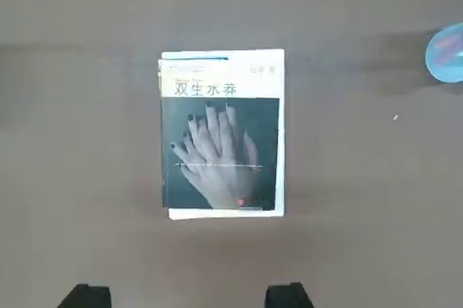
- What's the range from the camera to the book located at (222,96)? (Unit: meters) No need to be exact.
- 0.49 m
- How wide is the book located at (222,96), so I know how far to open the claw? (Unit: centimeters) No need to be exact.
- 17 cm
